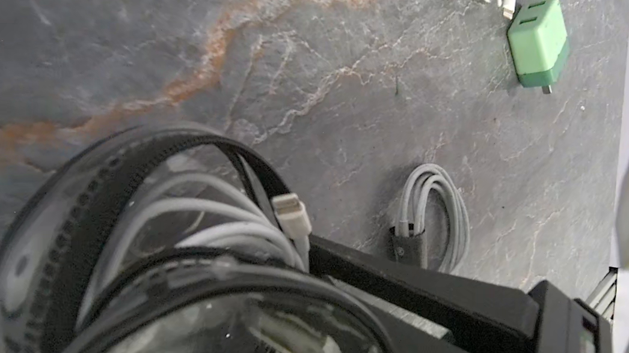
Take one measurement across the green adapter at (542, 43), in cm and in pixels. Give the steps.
Real span ≈ 4.2 cm
Edge pixels: (511, 51), (566, 38)
Apparent span = √((566 - 511)² + (51 - 38)²) = 57 px
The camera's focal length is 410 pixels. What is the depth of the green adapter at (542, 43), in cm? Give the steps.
Distance from the camera = focal length · real span / apparent span = 410 · 4.2 / 57 = 30.2 cm
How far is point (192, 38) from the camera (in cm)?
13.4
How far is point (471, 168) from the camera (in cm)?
27.7
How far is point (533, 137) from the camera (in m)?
0.35
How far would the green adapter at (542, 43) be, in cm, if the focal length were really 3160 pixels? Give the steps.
Distance from the camera = focal length · real span / apparent span = 3160 · 4.2 / 57 = 232.8 cm
